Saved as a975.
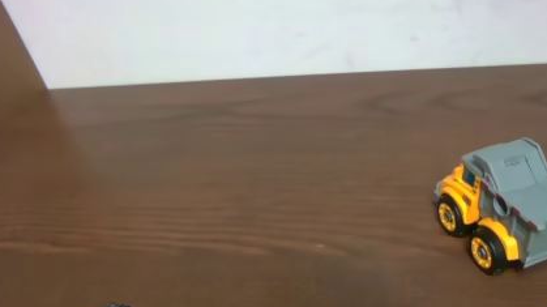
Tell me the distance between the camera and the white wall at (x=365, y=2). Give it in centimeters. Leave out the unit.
54.9
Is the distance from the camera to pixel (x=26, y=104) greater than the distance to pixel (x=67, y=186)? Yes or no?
yes
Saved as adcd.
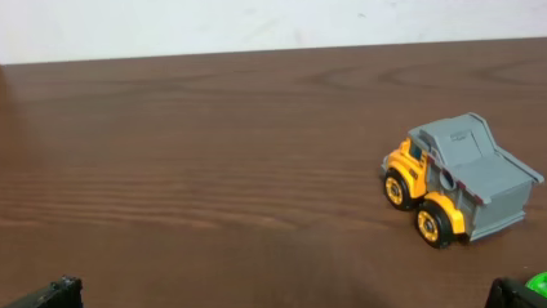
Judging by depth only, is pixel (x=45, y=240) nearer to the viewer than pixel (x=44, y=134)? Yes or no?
yes
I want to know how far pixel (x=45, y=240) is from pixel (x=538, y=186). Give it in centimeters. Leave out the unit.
40.6
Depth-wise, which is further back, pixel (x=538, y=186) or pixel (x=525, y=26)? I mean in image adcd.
pixel (x=525, y=26)
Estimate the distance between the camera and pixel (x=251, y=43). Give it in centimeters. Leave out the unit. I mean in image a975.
61.8
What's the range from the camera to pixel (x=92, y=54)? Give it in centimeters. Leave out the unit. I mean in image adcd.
65.6
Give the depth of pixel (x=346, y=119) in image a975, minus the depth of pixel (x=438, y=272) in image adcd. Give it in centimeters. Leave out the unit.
21.4
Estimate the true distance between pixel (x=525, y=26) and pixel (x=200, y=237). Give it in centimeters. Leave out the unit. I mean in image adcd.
50.7
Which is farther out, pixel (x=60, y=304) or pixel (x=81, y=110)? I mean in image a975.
pixel (x=81, y=110)
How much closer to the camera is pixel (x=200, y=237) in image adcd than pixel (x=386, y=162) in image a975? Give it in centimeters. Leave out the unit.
8.0
